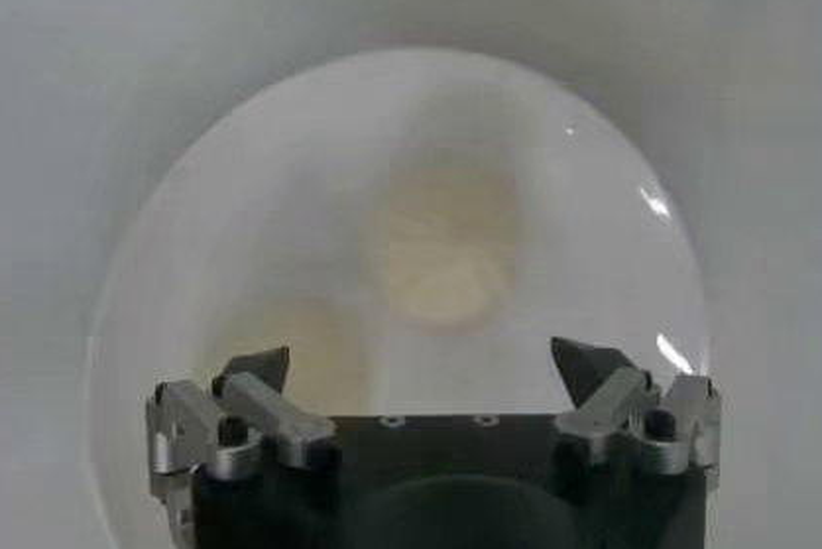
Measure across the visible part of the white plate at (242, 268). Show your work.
Physical size ≈ 28.5 cm
Edges: (91, 362), (649, 171)
Apparent size = sqrt((649 - 91)^2 + (362 - 171)^2) = 590 px
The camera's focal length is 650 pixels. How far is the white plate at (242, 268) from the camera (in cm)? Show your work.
Distance from the camera = focal length * physical size / apparent size = 650 * 28.5 / 590 = 31.4 cm
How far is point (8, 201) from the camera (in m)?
0.283
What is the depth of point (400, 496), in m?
0.131
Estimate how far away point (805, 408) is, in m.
0.402
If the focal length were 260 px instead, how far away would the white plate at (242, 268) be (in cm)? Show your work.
Distance from the camera = focal length * physical size / apparent size = 260 * 28.5 / 590 = 12.6 cm
